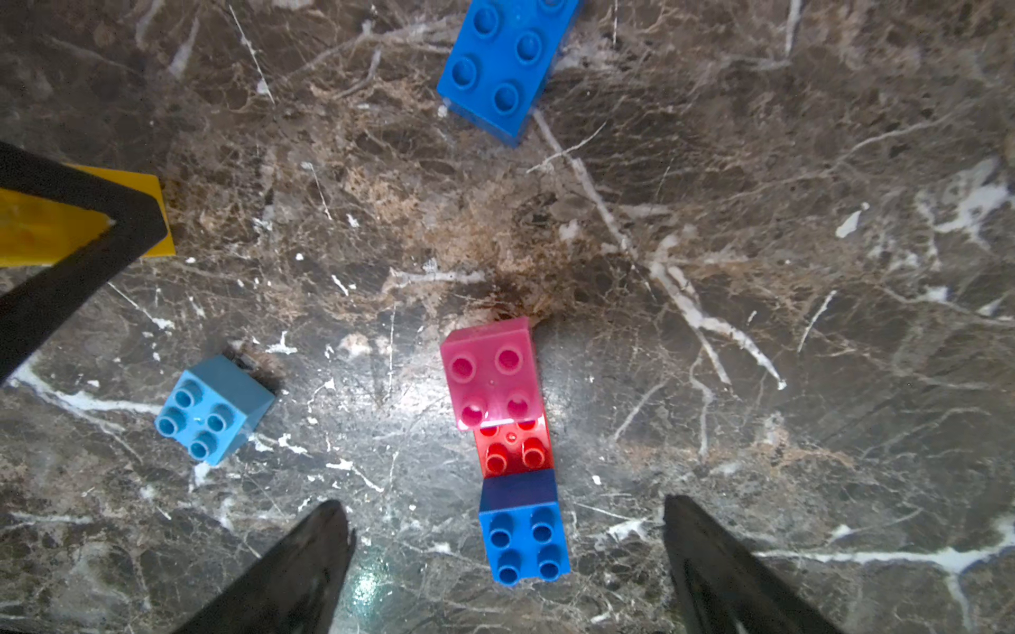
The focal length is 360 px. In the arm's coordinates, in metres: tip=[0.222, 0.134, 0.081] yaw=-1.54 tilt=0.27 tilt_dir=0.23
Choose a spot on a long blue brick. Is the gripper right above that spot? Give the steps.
Long blue brick: pixel (505, 60)
Spot straight below the gripper: (515, 419)
Gap right in the picture ≈ -0.004 m
Gap up in the picture ≈ 0.124 m
Picture right, in the arm's axes = (cos(yaw), sin(yaw)) = (cos(-1.54), sin(-1.54)) = (0.031, -1.000)
Picture up, in the arm's axes = (-sin(yaw), cos(yaw)) = (1.000, 0.031)
Move = gap right × picture right + gap up × picture up = -0.004 × (0.031, -1.000) + 0.124 × (1.000, 0.031) = (0.124, 0.008) m
Target = tip + move = (0.222, 0.134) + (0.124, 0.008) = (0.346, 0.142) m
Length of the move = √(0.124² + 0.008²) = 0.124 m
Lined up (within 0.02 m)? 0.124 ≥ 0.02, so no
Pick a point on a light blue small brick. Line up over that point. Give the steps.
Light blue small brick: pixel (211, 409)
Spot straight below the gripper: (515, 419)
Gap right in the picture ≈ -0.132 m
Gap up in the picture ≈ 0.001 m
Picture right, in the arm's axes = (cos(yaw), sin(yaw)) = (cos(-1.54), sin(-1.54)) = (0.031, -1.000)
Picture up, in the arm's axes = (-sin(yaw), cos(yaw)) = (1.000, 0.031)
Move = gap right × picture right + gap up × picture up = -0.132 × (0.031, -1.000) + 0.001 × (1.000, 0.031) = (-0.003, 0.132) m
Target = tip + move = (0.222, 0.134) + (-0.003, 0.132) = (0.219, 0.266) m
Length of the move = √((-0.003)² + 0.132²) = 0.132 m
Already lined up (within 0.02 m)? 0.132 ≥ 0.02, so no
